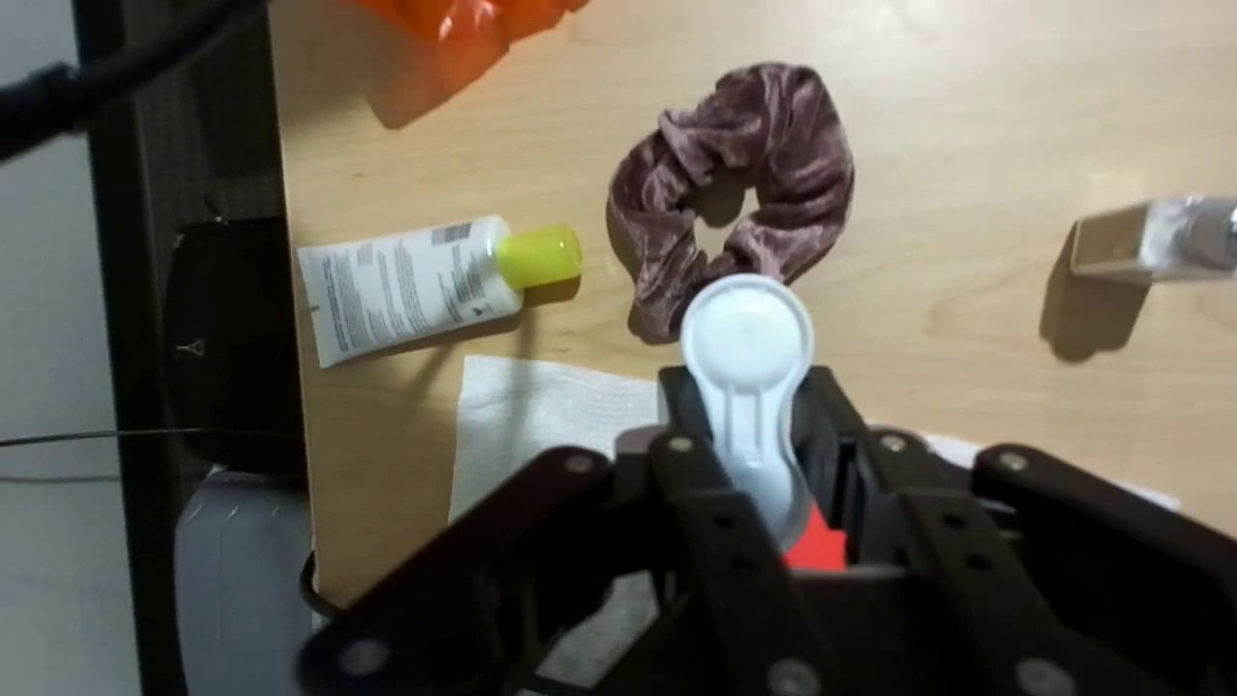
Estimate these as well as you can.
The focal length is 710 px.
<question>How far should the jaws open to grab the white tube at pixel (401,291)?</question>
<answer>43mm</answer>
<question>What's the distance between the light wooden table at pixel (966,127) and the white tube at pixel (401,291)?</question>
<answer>232mm</answer>
